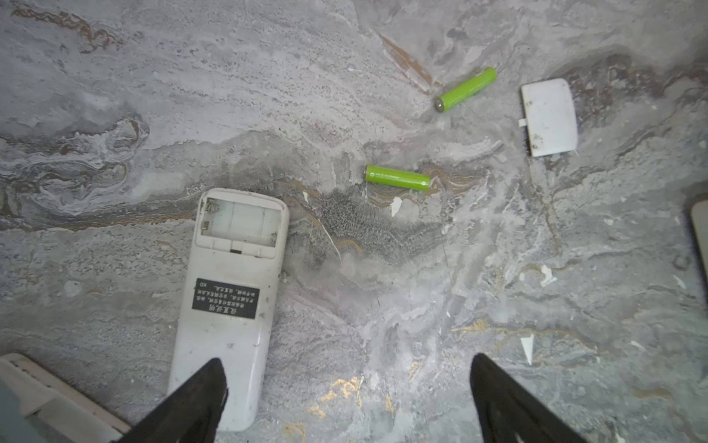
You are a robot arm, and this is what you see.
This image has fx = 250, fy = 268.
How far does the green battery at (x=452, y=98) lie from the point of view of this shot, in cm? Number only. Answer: 16.6
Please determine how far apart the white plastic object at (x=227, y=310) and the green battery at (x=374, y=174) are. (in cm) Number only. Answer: 11.9
